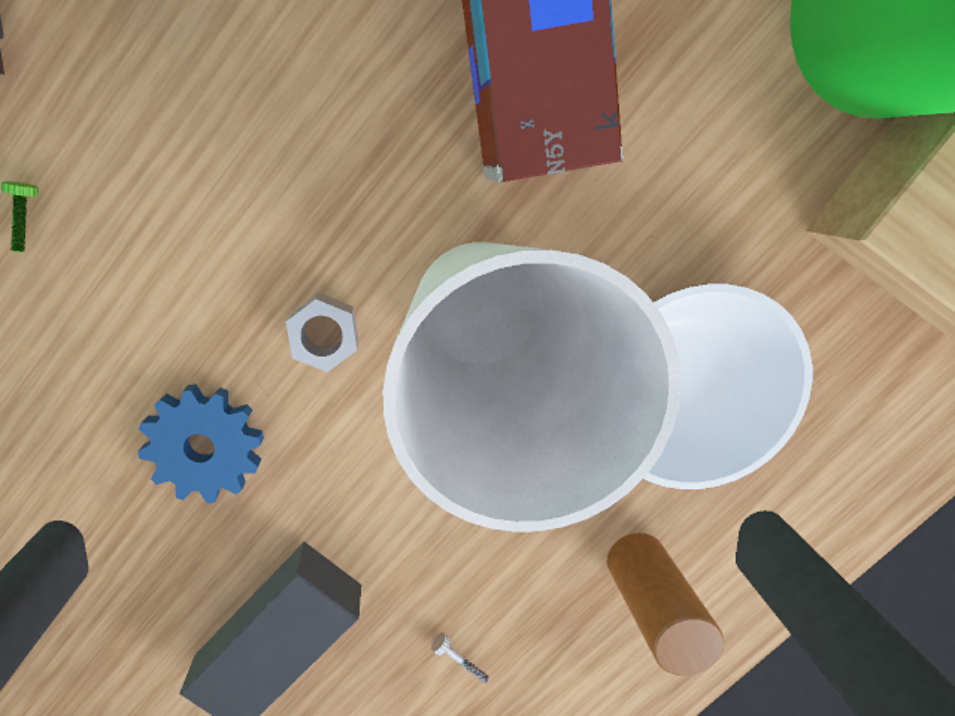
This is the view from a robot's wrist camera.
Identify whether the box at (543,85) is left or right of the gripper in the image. Right, that's it.
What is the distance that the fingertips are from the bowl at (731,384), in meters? Something like 0.217m.
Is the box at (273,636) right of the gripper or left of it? From what I can see, left.
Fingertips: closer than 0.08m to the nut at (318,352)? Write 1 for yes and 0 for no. 0
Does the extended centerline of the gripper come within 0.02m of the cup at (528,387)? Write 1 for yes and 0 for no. 0
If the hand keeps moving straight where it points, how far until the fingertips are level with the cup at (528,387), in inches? Approx. 5.2in.
